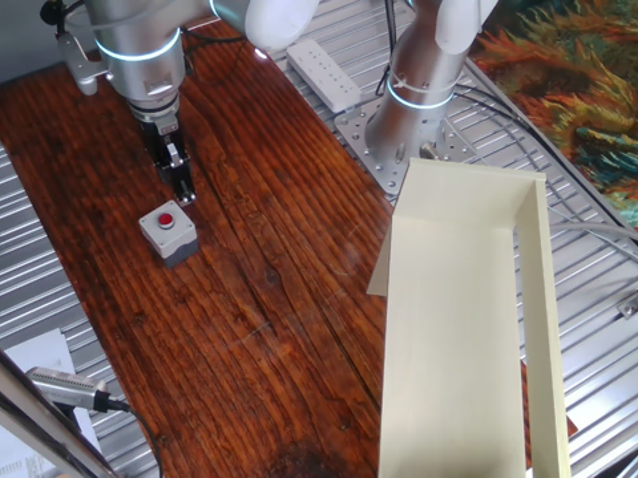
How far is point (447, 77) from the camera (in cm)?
105.4
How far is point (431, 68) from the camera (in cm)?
102.9
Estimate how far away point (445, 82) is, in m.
1.066
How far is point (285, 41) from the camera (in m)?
0.687
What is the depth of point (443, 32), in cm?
95.3
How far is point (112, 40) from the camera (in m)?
0.688
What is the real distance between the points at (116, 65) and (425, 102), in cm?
59.3
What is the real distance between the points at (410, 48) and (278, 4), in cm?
45.5
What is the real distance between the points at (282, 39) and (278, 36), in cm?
1.0
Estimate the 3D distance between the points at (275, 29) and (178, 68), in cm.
16.2
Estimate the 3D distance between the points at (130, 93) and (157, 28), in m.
0.105
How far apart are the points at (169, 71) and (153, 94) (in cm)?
3.7
